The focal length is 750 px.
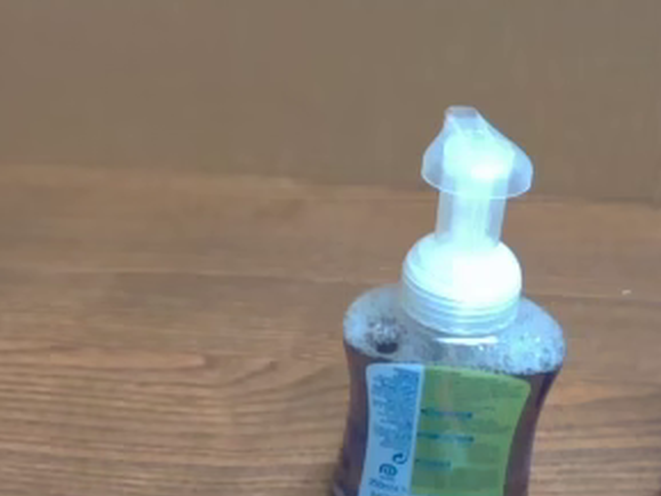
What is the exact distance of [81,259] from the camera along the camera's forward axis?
0.50 m

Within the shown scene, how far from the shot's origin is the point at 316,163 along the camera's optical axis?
24.33 inches

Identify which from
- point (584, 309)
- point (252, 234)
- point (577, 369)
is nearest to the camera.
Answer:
point (577, 369)

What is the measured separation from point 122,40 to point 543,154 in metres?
0.34

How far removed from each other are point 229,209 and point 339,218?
8.4 centimetres

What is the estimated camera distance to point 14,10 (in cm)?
57.3

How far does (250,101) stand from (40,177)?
0.18m

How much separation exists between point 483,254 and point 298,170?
38.2 cm

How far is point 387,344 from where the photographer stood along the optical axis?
0.862ft

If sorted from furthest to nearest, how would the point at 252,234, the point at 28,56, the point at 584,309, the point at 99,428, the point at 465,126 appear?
the point at 28,56 → the point at 252,234 → the point at 584,309 → the point at 99,428 → the point at 465,126

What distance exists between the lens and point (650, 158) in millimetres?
598

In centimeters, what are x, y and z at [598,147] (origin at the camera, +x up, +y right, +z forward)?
(8.1, 21.5, 59.5)

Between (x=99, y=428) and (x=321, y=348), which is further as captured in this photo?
(x=321, y=348)

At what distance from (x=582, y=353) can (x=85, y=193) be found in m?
0.39

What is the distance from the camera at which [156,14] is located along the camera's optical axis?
0.57 metres

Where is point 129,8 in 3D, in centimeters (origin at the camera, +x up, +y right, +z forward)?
(18.0, -15.0, 56.6)

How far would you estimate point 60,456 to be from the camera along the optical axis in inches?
13.42

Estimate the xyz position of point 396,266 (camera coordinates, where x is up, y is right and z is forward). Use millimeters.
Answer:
(-13, 46, 509)

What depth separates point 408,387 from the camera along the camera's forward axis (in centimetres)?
26.2

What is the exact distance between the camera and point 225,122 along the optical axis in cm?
60.6

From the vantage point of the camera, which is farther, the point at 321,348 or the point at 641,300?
the point at 641,300

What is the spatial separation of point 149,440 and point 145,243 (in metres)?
0.20

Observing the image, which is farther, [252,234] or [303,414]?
[252,234]
